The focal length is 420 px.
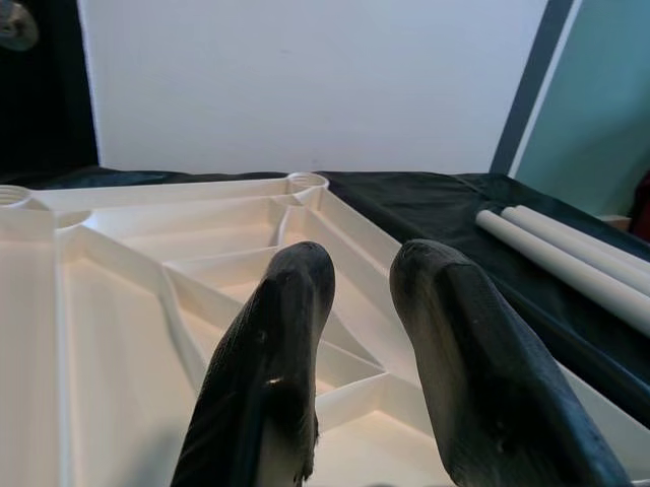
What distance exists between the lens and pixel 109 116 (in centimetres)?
54.8

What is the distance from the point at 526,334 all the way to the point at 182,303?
0.235 meters

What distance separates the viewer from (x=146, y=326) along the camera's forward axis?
24.4 cm

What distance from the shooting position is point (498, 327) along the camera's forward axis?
6.3 centimetres

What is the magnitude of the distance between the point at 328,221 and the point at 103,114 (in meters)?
0.361

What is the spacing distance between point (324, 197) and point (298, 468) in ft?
1.315

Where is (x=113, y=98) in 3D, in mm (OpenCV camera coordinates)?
(-290, -195, 542)

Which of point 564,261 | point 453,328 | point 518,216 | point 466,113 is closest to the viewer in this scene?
point 453,328

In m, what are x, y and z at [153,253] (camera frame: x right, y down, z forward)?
(-0.137, 0.006, 0.318)

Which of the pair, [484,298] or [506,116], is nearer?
[484,298]

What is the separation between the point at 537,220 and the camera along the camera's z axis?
22.57 inches

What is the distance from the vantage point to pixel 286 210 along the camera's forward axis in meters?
0.414

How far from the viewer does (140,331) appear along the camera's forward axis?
0.240 m

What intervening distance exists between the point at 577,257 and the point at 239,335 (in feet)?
1.653

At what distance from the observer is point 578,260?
0.445 meters

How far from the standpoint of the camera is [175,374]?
0.700 ft

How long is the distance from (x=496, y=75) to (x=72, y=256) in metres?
0.848

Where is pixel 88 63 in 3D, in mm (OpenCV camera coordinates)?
(-306, -230, 515)

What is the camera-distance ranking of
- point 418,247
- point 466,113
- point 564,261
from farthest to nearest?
point 466,113
point 564,261
point 418,247

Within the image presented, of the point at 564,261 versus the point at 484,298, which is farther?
the point at 564,261

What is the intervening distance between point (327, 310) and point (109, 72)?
1.882ft

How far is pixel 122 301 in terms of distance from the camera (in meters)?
0.262
